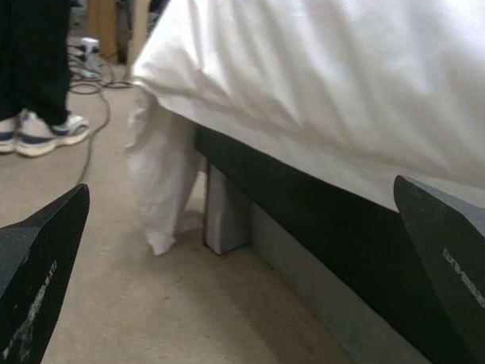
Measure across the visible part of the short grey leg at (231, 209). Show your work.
Physical size ≈ 10.8 cm
Edges: (204, 209), (250, 209)
Size in the image = 250 - 204 = 46 px
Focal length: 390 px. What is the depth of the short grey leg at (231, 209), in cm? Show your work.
Distance from the camera = focal length × physical size / size in the image = 390 × 10.8 / 46 = 91.6 cm
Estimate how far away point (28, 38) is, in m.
1.128
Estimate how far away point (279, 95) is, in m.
0.497
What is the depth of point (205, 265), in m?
0.872
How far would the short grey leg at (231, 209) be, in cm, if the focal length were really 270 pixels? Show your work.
Distance from the camera = focal length × physical size / size in the image = 270 × 10.8 / 46 = 63.4 cm
